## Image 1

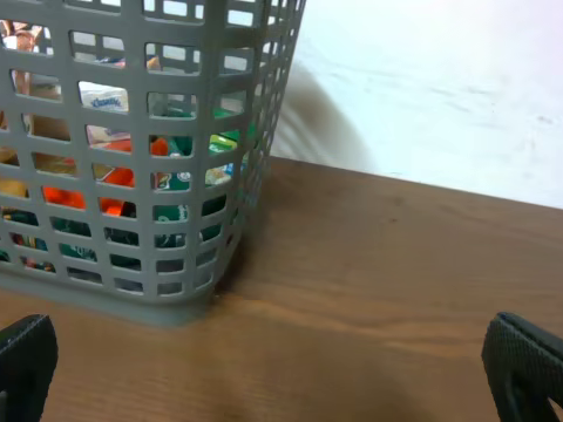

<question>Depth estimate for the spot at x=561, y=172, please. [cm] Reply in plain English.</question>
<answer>The depth is 58.1 cm.</answer>
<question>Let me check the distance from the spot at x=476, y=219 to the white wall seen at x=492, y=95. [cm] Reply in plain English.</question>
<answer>Just about 18.0 cm.</answer>
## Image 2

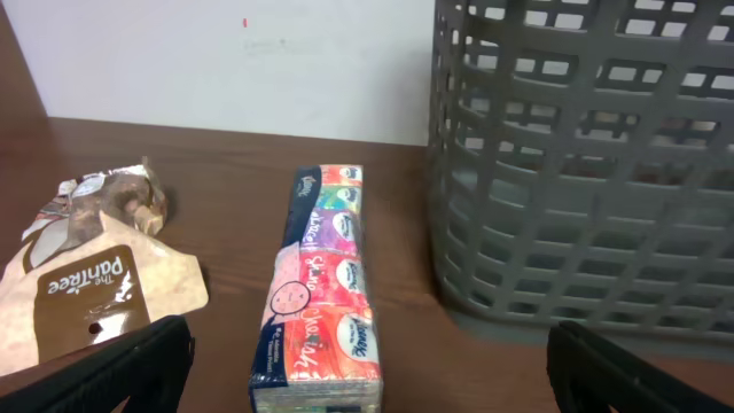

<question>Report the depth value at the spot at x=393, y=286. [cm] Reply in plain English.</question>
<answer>Around 34.8 cm.</answer>
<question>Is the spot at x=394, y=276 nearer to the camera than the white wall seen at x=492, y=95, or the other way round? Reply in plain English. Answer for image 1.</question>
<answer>Pretty sure it's the spot at x=394, y=276.</answer>
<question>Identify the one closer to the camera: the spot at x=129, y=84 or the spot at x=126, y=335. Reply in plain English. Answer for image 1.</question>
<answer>The spot at x=129, y=84 sits closer.</answer>
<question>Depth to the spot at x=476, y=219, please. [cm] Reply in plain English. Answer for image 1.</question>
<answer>I'd say 53.9 cm.</answer>
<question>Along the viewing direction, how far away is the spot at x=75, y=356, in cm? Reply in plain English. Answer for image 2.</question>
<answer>Maybe 26.5 cm.</answer>
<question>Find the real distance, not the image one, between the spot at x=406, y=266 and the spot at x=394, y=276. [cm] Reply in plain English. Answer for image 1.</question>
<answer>They're about 2.6 cm apart.</answer>
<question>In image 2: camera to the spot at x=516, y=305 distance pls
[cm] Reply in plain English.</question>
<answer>It's about 27.1 cm away.</answer>
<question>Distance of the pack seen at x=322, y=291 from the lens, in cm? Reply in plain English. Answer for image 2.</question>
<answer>Roughly 25.1 cm from the viewpoint.</answer>
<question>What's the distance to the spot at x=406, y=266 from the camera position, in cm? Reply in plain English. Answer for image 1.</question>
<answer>42.2 cm or so.</answer>
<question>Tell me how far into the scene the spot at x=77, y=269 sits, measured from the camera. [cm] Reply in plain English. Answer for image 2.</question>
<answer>About 28.6 cm.</answer>
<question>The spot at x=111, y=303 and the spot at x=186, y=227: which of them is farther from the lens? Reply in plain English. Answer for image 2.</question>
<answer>I'd go with the spot at x=186, y=227.</answer>
